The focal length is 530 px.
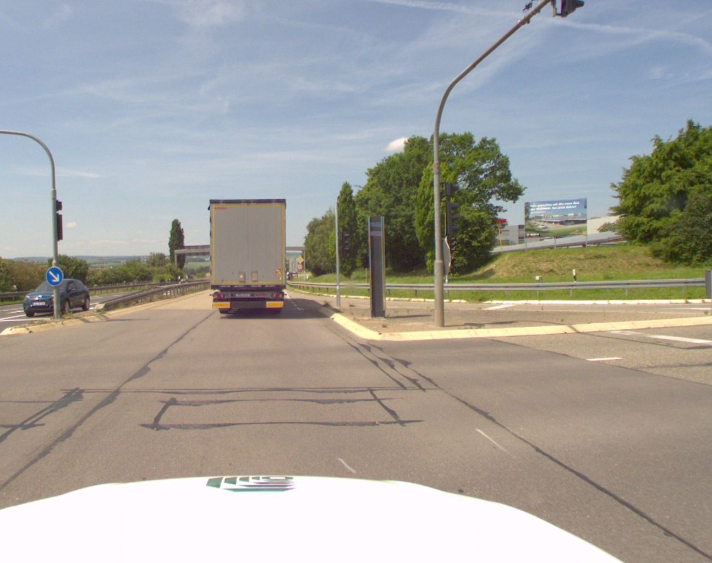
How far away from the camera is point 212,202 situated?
1682 cm

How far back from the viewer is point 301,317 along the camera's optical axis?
18.4m

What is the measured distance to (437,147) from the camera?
45.7 ft

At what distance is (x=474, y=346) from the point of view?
1158 cm

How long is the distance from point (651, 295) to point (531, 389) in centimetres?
1973

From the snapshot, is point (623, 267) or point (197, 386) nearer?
point (197, 386)

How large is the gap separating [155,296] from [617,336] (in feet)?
75.0

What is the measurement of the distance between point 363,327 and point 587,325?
5.52 m

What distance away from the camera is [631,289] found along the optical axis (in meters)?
27.8

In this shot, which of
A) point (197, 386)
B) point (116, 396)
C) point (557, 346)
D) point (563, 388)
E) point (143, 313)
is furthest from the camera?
point (143, 313)

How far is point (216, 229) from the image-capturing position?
663 inches

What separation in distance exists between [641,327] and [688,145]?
29.9 metres

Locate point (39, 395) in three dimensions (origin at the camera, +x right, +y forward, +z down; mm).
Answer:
(-4042, 6147, 1450)

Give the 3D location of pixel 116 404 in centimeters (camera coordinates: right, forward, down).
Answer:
(-287, 592, 145)

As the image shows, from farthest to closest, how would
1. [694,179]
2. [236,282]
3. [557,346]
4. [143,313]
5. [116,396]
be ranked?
[694,179]
[143,313]
[236,282]
[557,346]
[116,396]

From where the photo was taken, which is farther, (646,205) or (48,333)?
(646,205)

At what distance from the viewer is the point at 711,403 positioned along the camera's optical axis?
7038 mm

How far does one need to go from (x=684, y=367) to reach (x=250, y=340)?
7650 millimetres

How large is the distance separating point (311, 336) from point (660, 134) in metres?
35.8

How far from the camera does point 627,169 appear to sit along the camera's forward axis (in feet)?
147

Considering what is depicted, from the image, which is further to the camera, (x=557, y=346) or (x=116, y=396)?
(x=557, y=346)

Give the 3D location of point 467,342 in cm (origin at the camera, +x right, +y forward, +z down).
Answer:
(219, 1217, 128)

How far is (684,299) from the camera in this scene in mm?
24213
